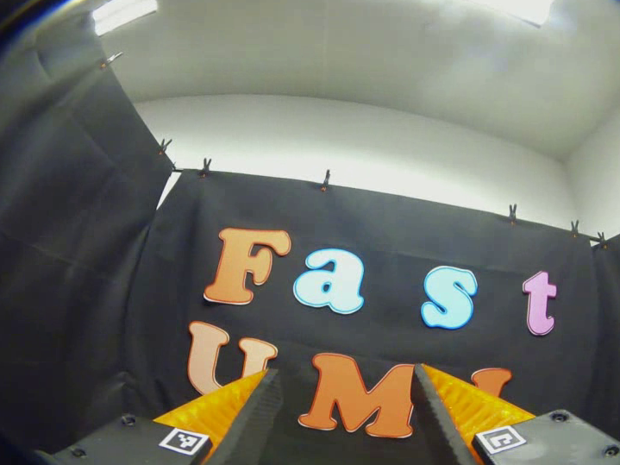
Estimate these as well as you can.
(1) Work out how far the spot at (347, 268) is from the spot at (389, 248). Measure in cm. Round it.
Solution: 11 centimeters
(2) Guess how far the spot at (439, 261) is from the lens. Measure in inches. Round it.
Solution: 22 inches
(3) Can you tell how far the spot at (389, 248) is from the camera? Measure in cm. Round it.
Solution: 61 centimeters
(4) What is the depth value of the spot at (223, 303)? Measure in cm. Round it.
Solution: 73 centimeters
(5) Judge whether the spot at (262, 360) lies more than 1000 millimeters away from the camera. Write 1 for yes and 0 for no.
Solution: 0
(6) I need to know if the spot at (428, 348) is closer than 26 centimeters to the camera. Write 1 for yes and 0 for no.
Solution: 0
